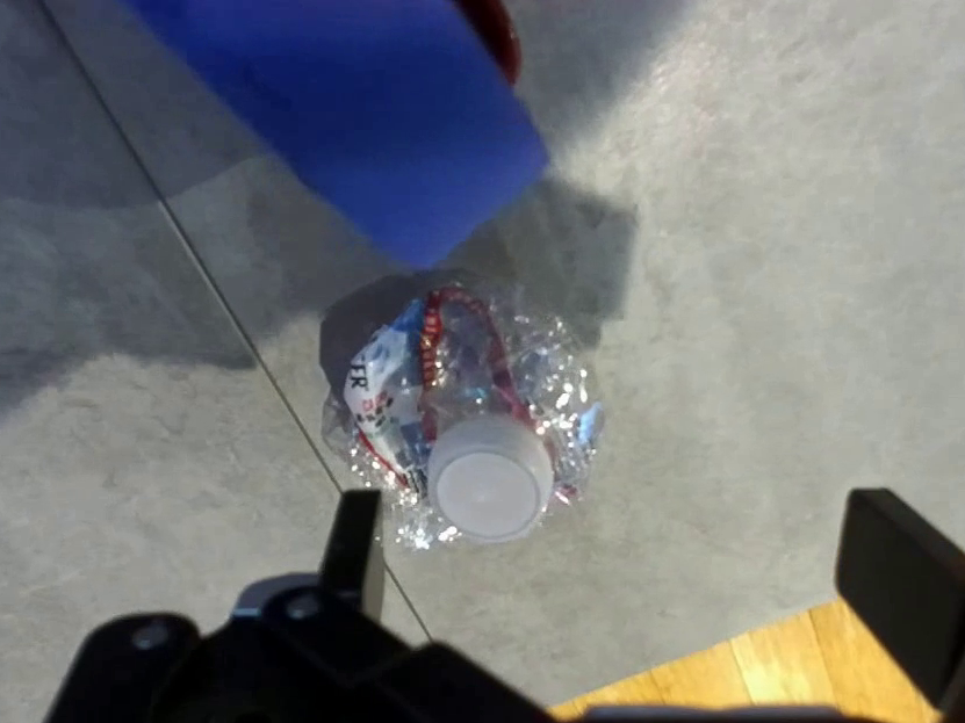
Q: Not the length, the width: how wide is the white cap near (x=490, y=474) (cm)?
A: 2.8 cm
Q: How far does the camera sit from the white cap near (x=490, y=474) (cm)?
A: 19.0 cm
